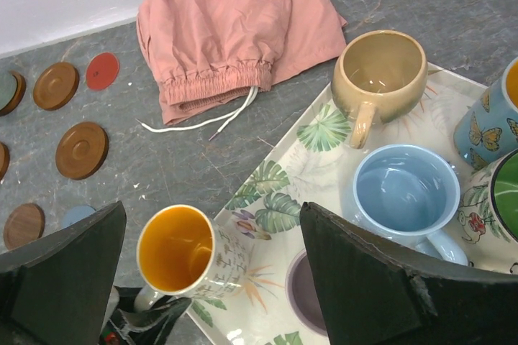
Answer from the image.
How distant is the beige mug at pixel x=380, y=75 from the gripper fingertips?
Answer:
I estimate 14.1 inches.
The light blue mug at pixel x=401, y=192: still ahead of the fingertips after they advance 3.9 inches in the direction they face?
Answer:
yes
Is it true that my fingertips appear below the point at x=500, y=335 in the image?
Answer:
No.
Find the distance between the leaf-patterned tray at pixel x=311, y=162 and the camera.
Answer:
It's 16.4 inches away.
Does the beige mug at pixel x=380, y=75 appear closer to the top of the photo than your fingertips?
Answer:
Yes.
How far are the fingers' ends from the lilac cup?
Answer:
I estimate 11.0 inches.
